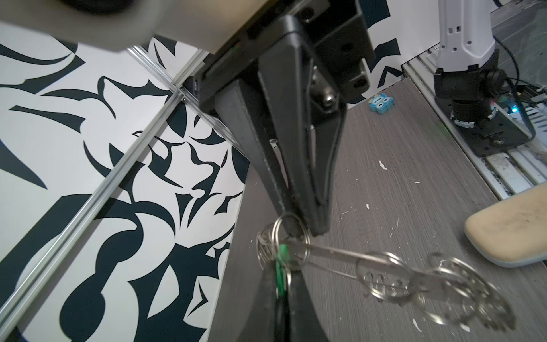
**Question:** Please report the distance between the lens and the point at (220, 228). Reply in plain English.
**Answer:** Around 736 millimetres.

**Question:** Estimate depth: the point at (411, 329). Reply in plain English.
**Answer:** About 306 millimetres.

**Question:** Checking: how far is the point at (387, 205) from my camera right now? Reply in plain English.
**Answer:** It's about 433 millimetres away.

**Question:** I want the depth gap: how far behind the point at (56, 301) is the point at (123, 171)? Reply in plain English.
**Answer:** 136 millimetres, approximately.

